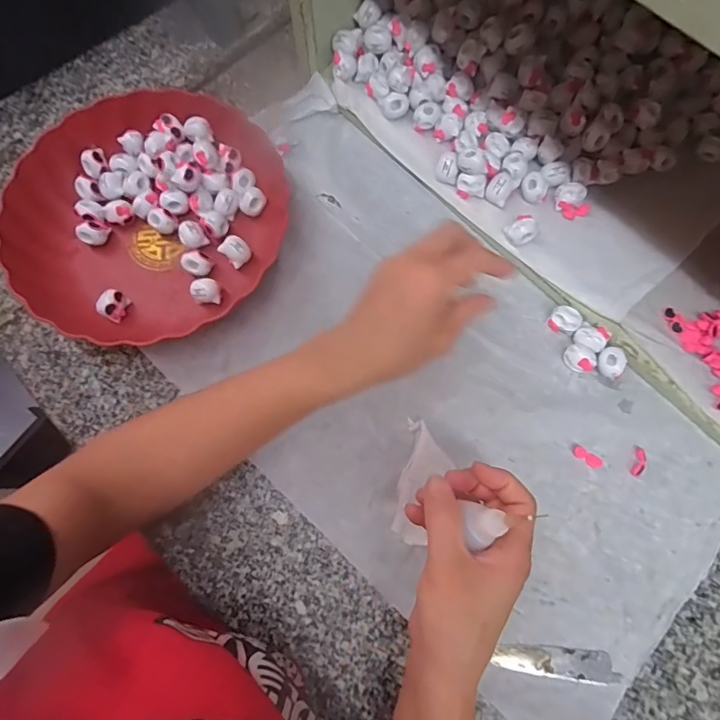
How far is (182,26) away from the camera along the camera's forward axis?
50.7 centimetres

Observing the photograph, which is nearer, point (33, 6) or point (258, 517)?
point (258, 517)

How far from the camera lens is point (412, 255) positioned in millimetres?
283

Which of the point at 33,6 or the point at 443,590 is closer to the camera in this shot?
the point at 443,590

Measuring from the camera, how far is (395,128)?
45.3cm

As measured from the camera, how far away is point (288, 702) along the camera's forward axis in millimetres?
250

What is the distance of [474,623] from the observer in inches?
9.55

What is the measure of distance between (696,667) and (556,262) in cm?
33.6

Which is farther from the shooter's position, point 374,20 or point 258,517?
point 374,20

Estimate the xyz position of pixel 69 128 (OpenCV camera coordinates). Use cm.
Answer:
(-26.9, -21.3, 42.9)

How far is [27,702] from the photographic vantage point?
16.1 cm

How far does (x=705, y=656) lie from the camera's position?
336mm

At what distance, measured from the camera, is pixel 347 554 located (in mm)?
360

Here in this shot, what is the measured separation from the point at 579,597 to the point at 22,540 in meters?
0.38

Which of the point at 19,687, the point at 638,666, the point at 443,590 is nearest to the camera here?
the point at 19,687

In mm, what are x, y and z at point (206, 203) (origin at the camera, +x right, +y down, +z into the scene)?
(-142, -144, 429)

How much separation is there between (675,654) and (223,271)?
481mm

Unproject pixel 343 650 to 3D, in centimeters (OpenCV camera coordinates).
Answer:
(-1.2, 22.3, 34.0)

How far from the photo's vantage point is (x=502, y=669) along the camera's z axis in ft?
1.10

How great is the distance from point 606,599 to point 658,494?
9.5 cm

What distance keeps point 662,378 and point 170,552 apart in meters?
0.43

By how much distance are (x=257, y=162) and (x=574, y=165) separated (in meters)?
0.29

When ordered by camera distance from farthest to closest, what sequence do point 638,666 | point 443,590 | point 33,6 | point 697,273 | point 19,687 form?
point 33,6
point 697,273
point 638,666
point 443,590
point 19,687
